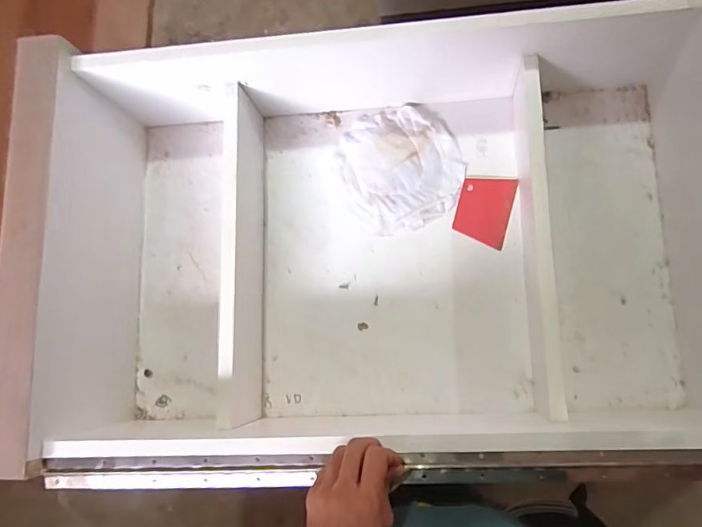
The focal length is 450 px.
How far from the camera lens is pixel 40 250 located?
2.017 feet

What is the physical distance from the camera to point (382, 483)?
0.443 m

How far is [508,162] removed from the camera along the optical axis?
2.244 feet

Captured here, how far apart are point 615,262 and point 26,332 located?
771 millimetres

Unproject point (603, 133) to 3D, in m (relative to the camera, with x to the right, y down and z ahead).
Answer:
(0.389, -0.198, 0.666)

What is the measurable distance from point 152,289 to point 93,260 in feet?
0.361

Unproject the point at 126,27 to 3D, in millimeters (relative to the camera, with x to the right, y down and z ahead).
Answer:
(-714, -759, 1613)

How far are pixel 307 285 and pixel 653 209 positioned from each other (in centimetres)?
52.9

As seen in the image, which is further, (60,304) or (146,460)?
(60,304)

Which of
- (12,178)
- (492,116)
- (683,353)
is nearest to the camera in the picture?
(683,353)

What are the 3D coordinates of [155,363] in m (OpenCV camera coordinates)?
(-0.299, 0.158, 0.744)

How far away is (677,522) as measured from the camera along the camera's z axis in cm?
105.7

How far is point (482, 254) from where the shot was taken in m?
0.667

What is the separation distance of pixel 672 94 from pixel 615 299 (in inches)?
11.45

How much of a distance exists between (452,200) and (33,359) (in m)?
0.584

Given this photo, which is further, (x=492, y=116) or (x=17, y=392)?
(x=492, y=116)

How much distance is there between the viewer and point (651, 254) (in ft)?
2.008

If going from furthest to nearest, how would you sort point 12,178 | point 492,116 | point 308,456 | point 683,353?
1. point 492,116
2. point 12,178
3. point 683,353
4. point 308,456

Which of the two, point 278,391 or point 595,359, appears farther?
point 278,391

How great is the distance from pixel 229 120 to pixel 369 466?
497 millimetres

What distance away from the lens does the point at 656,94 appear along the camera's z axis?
2.115ft

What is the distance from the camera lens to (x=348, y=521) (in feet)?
1.410

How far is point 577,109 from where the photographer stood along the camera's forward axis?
26.70 inches
